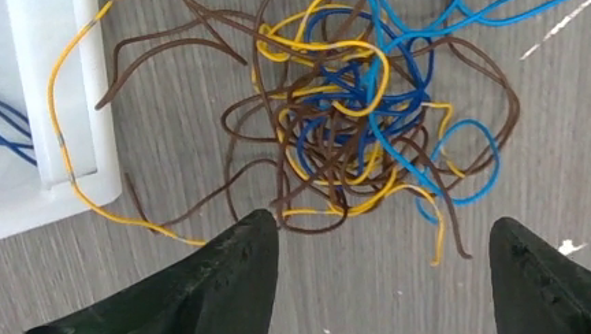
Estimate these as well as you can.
Prompt: Which is more close to camera, pixel (54, 312) or pixel (378, 233)?
Response: pixel (378, 233)

Prompt: Which is more close to camera, pixel (56, 274) or pixel (7, 226)?
Response: pixel (7, 226)

Prompt: Which is more close to camera, pixel (149, 219) or pixel (502, 88)?
Response: pixel (502, 88)

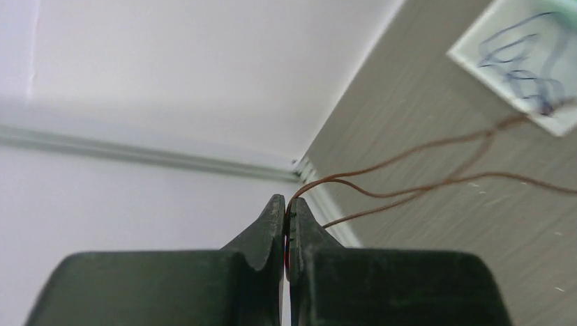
Prompt: Which is more close to camera, pixel (131, 182) or pixel (17, 198)?
Response: pixel (17, 198)

Prompt: Which is more close to camera, pixel (144, 115) or pixel (255, 137)?
Response: pixel (144, 115)

Prompt: Which is more close to camera, pixel (481, 163) or pixel (424, 61)?
Response: pixel (481, 163)

